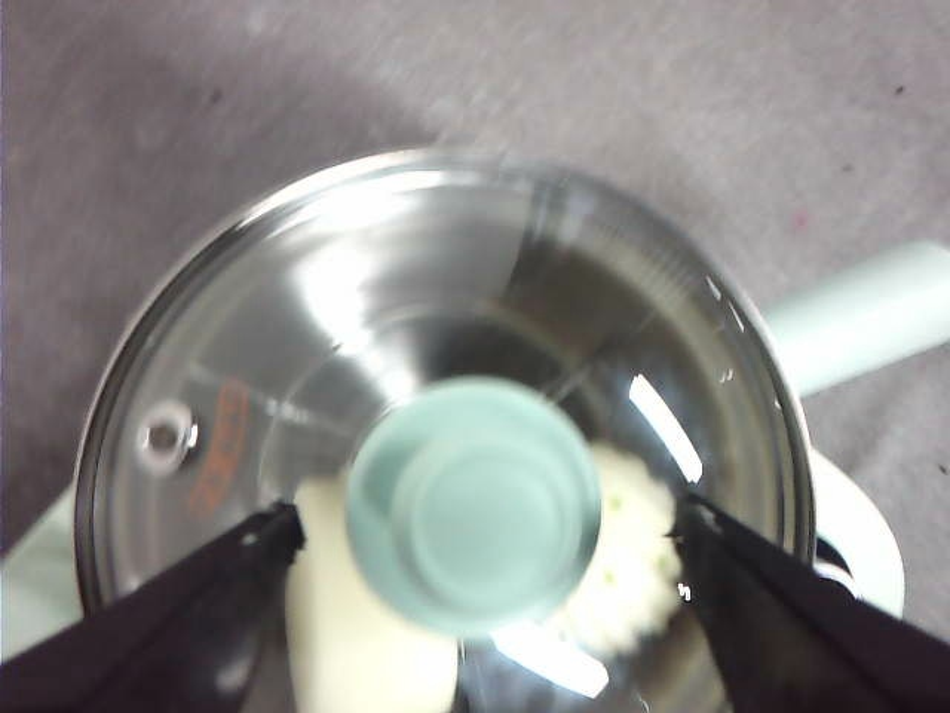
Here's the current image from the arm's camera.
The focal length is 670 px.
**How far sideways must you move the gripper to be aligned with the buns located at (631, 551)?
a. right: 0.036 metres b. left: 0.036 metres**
a

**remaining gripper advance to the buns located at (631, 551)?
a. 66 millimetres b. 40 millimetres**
b

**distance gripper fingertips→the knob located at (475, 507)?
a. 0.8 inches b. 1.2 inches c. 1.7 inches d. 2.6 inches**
a

